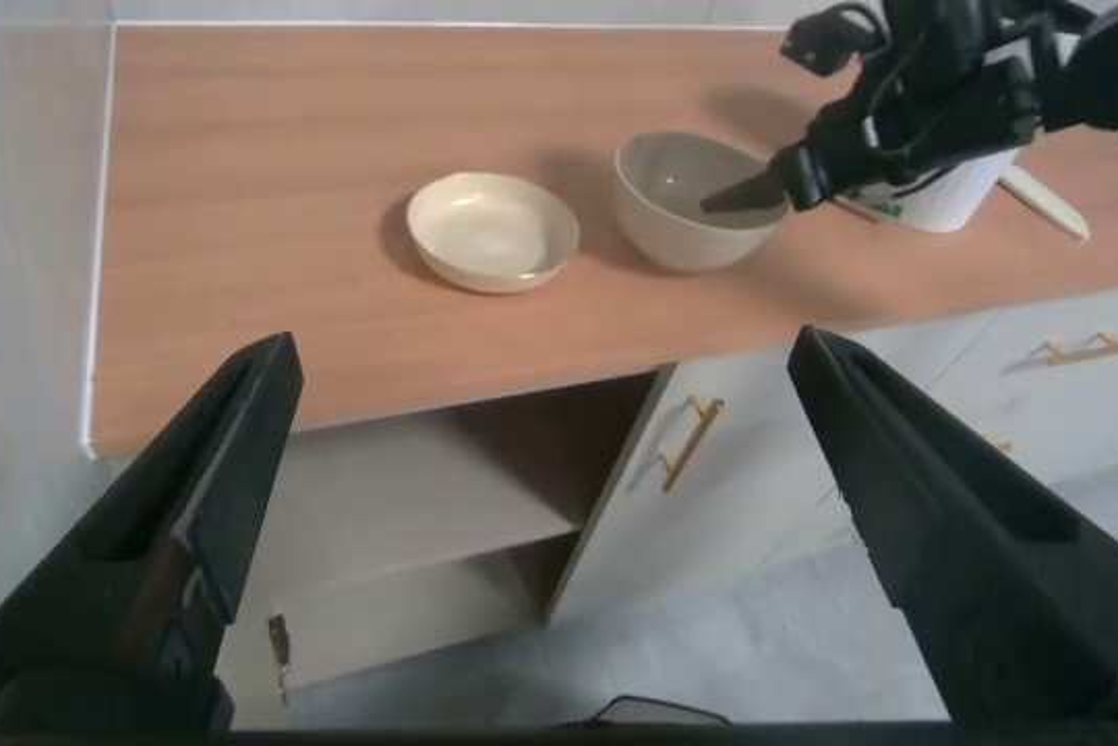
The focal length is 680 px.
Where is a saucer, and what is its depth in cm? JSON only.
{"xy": [493, 228], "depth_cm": 58.3}
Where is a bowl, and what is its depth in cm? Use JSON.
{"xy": [688, 195], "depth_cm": 61.2}
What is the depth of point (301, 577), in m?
0.741
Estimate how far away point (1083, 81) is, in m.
0.397
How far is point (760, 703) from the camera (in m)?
1.176
